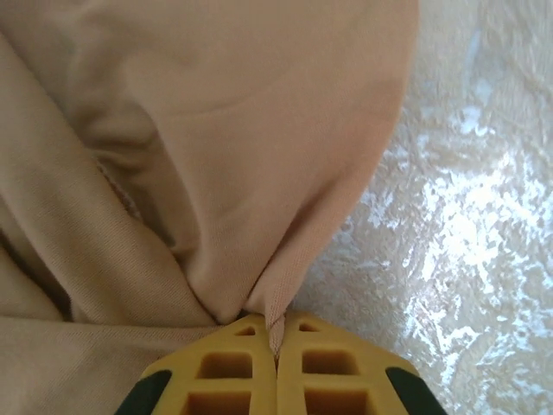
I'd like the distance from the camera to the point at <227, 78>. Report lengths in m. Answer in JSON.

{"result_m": 0.096}

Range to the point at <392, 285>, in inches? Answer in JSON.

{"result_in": 3.8}

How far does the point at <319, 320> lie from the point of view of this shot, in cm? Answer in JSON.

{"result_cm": 8.5}

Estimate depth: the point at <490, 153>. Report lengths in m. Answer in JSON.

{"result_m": 0.092}

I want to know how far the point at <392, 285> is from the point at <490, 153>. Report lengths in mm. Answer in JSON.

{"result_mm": 45}

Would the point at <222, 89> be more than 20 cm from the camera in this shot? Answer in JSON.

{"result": false}

